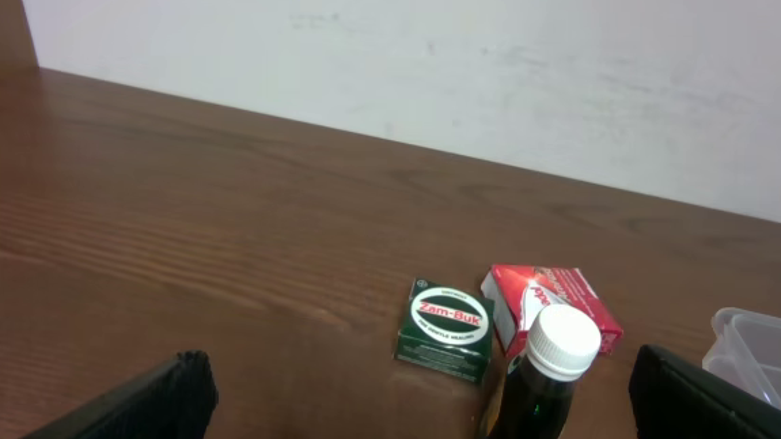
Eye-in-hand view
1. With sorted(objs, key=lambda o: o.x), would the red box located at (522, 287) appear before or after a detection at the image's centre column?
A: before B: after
B
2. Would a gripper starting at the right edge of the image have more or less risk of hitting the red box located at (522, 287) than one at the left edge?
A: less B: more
B
